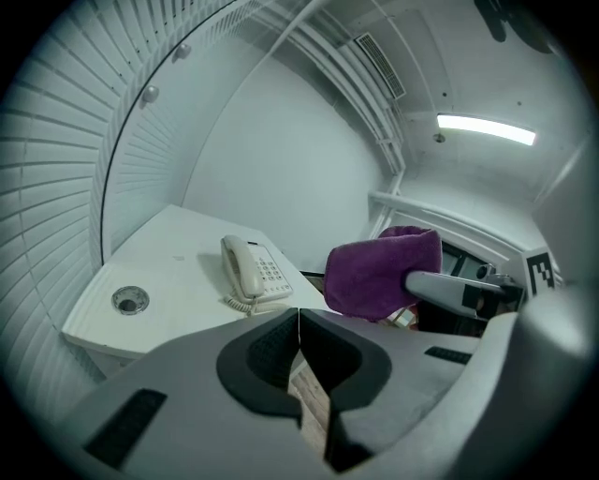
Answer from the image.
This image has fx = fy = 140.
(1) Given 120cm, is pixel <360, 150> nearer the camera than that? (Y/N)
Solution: N
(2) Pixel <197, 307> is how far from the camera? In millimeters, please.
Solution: 210mm
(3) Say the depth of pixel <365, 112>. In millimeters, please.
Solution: 1455mm
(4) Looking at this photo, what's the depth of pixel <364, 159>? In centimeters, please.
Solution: 211.3cm
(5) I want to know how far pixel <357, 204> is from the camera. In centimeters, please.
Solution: 241.2cm
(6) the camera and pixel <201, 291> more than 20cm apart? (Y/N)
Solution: Y
